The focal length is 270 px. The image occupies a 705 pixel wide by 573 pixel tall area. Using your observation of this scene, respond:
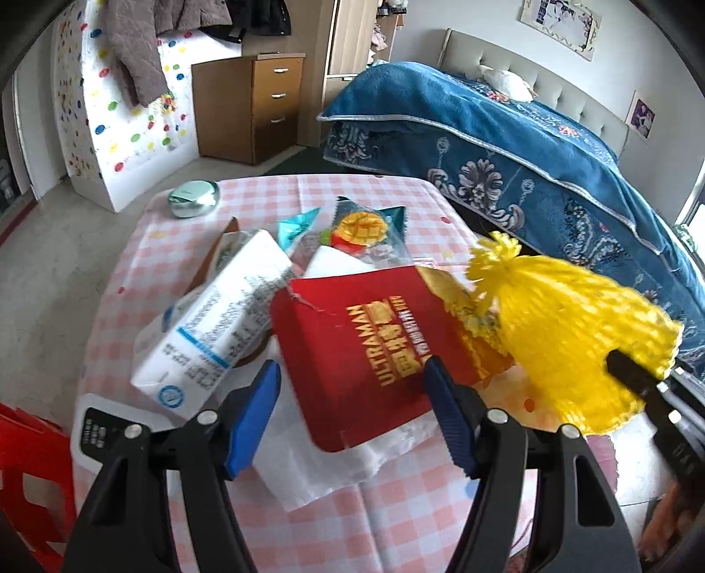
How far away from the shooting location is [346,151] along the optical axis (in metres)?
0.519

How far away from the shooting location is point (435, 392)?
0.098 meters

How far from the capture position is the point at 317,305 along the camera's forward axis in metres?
0.122

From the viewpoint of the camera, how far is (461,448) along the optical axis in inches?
2.68

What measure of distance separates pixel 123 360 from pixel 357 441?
0.194 meters

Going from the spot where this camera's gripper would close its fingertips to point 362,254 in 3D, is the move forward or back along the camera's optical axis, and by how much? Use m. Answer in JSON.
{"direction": "forward", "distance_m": 0.077}

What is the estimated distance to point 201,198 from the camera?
0.262 m

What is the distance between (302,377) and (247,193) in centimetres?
28.6

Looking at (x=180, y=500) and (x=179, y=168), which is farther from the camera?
(x=179, y=168)

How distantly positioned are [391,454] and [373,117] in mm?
472

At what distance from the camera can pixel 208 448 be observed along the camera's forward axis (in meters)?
0.058

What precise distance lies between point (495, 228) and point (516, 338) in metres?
0.463

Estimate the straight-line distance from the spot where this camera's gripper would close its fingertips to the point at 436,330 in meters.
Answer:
0.048

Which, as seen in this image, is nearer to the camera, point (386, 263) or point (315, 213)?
point (386, 263)

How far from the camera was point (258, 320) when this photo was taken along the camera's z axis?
134 mm

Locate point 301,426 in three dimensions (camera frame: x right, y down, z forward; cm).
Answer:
(-2.7, 7.0, 13.5)

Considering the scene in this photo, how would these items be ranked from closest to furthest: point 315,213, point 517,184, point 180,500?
point 180,500 < point 315,213 < point 517,184

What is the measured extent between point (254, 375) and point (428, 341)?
0.098 metres

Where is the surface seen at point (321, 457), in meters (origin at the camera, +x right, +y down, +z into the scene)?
(-0.016, 0.086, 0.128)

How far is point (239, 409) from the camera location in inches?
2.98

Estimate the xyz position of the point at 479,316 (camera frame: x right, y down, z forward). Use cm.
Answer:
(7.9, 1.2, 15.4)

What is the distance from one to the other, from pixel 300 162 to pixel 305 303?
135.3 centimetres

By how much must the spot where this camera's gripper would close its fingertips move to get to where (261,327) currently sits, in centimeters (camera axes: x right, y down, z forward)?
(-4.7, -1.9, 0.6)

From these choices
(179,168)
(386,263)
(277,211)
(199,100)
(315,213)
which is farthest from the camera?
(179,168)

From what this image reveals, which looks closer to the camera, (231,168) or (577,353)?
(577,353)

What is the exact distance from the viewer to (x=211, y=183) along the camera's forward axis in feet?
0.916

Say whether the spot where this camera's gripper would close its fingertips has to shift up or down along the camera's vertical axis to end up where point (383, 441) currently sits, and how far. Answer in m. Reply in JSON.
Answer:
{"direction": "down", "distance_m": 0.046}
